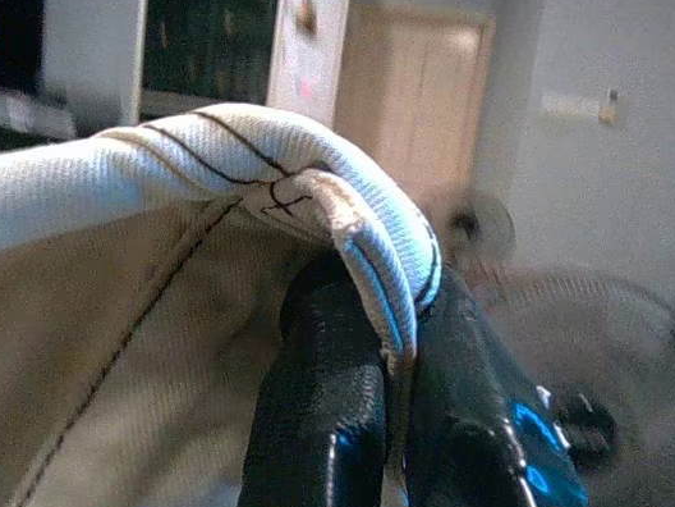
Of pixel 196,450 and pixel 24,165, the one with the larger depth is pixel 196,450.
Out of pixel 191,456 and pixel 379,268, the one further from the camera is pixel 191,456.
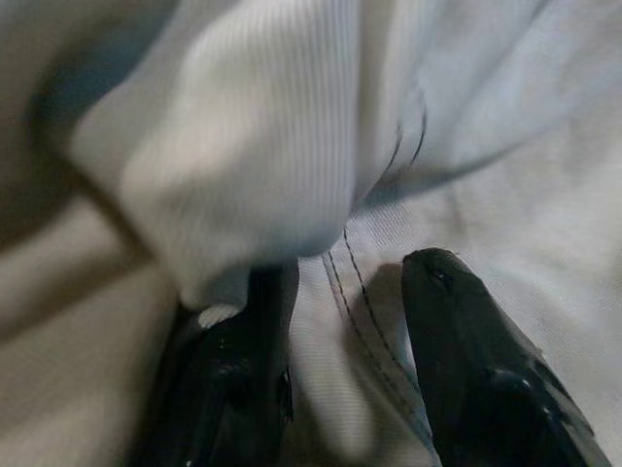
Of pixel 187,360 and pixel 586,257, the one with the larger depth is pixel 586,257.
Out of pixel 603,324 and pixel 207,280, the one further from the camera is pixel 603,324.
